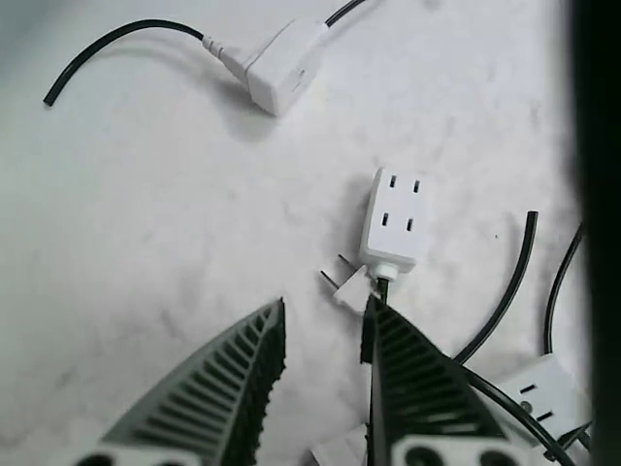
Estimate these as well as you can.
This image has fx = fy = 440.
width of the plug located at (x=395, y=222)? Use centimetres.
about 2.8 cm
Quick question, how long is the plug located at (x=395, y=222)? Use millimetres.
about 50 mm
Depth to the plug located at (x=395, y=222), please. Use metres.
about 0.203 m
